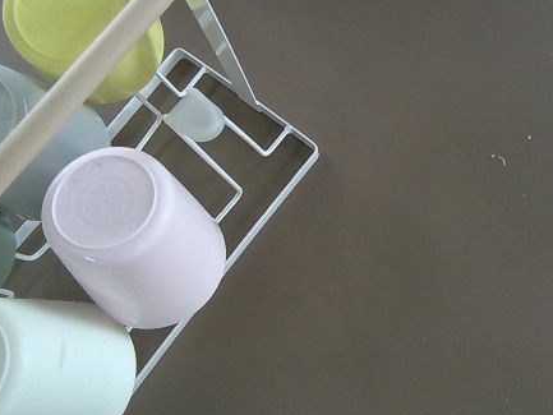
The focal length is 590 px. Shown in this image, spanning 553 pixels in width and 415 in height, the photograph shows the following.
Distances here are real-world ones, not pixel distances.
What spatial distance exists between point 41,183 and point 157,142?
0.13 m

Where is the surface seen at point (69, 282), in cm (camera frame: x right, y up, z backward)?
(-14.1, -5.1, -42.4)

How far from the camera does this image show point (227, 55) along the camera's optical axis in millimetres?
351

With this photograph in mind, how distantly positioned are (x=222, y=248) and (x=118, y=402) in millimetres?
92

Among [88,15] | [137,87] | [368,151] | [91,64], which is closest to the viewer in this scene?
[91,64]

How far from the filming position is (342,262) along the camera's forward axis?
0.40m

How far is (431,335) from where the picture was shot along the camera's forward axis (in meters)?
0.39

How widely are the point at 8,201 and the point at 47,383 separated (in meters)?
0.10

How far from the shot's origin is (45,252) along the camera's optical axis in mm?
431

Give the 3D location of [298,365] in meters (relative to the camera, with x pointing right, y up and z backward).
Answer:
(0.015, -0.103, -0.394)

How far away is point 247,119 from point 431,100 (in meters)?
0.13

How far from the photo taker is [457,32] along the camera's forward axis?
425 mm

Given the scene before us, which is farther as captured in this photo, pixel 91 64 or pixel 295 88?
pixel 295 88

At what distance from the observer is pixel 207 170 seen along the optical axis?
0.43 m

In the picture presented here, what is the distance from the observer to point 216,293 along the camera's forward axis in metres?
0.41

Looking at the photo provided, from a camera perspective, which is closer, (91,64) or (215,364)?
(91,64)

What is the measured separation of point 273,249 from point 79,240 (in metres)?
0.17

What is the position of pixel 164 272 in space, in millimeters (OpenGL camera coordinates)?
(-51, -29, -277)

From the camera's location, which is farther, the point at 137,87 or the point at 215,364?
the point at 215,364

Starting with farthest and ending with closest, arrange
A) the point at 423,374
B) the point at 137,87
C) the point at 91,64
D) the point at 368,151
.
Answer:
the point at 368,151 → the point at 423,374 → the point at 137,87 → the point at 91,64

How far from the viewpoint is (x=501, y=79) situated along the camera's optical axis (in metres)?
0.41

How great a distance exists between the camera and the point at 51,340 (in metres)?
0.27

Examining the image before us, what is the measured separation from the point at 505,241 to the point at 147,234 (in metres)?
0.25
